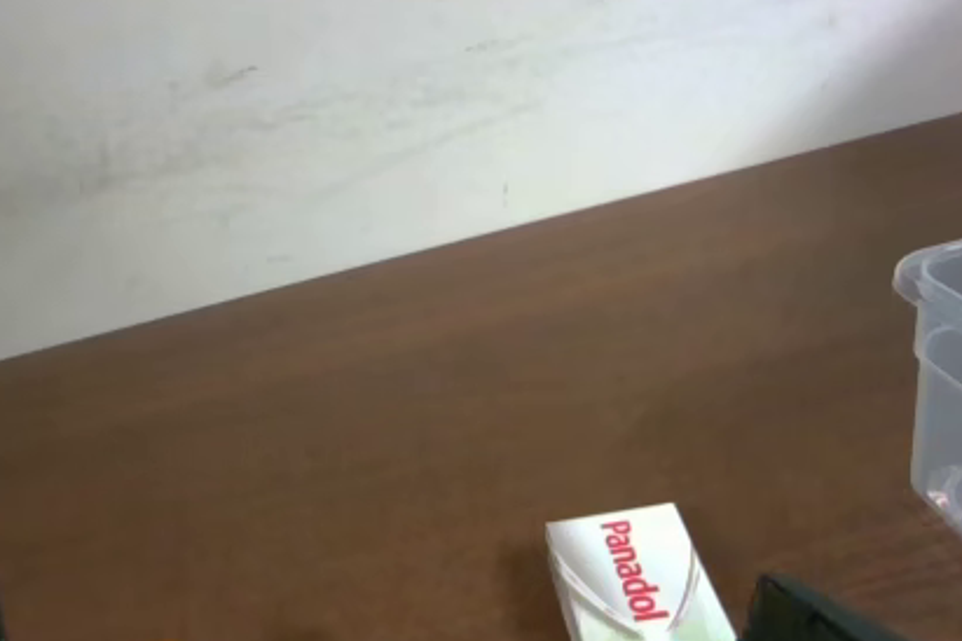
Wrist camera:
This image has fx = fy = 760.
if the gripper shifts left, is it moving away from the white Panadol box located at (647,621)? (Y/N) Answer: Y
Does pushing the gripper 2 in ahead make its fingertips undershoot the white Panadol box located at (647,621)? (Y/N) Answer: Y
